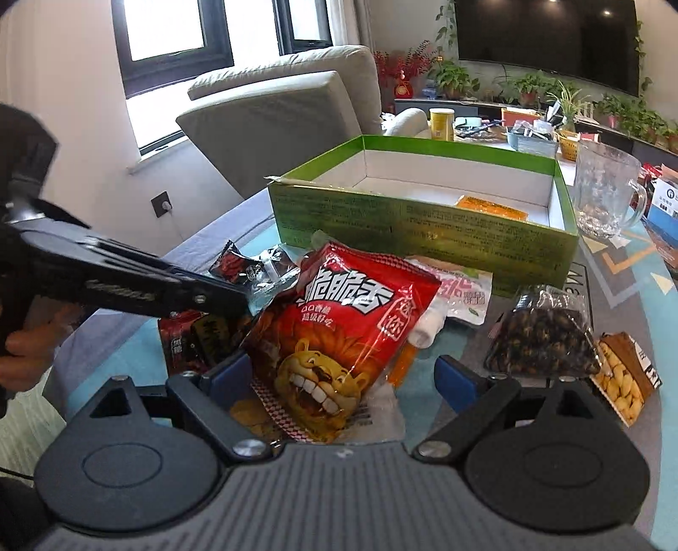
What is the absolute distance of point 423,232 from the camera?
232 mm

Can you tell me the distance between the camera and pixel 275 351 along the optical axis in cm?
16.0

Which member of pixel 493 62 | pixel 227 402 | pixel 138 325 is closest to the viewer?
pixel 227 402

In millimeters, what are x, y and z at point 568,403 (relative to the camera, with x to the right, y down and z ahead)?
(64, 35, 68)

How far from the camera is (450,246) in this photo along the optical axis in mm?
226

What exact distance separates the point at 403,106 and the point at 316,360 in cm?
261.0

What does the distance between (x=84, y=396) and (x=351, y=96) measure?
2.588 feet

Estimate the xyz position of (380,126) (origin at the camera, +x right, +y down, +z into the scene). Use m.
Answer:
(0.105, -0.440, 0.810)

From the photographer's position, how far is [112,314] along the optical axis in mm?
267

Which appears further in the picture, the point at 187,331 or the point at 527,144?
the point at 527,144

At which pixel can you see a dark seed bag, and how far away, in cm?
(542,339), 15.7 cm

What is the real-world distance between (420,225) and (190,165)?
1.311m

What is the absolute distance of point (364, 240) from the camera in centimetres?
26.8

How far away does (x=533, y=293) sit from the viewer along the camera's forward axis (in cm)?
17.4

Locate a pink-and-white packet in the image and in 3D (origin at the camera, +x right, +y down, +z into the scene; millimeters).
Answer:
(466, 292), at (74, 7, 178)

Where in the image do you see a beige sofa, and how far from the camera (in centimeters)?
[275,114], 69.1 centimeters

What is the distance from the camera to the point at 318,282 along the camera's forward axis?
0.171 metres

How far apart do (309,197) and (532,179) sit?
0.280 metres

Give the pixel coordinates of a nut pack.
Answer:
[622, 382]

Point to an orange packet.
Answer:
[490, 207]

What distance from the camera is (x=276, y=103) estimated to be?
65.0 cm

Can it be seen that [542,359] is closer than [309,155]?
Yes

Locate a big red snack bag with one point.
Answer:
(351, 322)
